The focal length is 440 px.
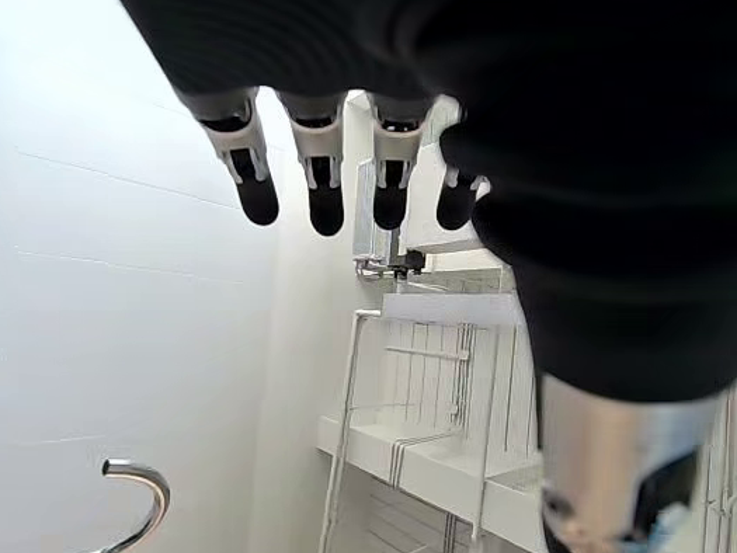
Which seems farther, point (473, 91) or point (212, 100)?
point (212, 100)

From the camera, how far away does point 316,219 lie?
0.17 meters

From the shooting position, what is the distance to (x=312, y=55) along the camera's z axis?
7.4cm

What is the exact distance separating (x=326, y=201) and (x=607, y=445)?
0.439 feet

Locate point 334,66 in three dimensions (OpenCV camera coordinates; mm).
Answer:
(-5, -34, 76)

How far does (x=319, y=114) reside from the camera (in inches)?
5.29

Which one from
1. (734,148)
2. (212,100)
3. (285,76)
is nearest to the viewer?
(734,148)

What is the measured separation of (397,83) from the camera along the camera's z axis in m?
0.08

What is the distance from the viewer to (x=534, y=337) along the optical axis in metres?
0.07

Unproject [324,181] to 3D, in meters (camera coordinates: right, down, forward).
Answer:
(-0.016, -0.034, 0.164)

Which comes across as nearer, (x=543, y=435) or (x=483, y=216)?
(x=483, y=216)

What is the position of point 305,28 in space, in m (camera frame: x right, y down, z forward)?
(-0.009, -0.035, 0.067)

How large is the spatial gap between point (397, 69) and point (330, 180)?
0.302 ft

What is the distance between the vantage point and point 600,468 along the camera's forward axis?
87 mm

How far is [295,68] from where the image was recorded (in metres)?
0.08

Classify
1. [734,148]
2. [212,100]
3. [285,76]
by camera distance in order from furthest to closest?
1. [212,100]
2. [285,76]
3. [734,148]

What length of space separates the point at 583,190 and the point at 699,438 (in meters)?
0.06

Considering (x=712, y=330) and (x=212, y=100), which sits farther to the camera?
(x=212, y=100)

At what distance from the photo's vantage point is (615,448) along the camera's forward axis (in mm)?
66

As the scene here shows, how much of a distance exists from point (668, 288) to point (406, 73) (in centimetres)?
5.2

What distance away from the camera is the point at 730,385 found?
0.07 meters
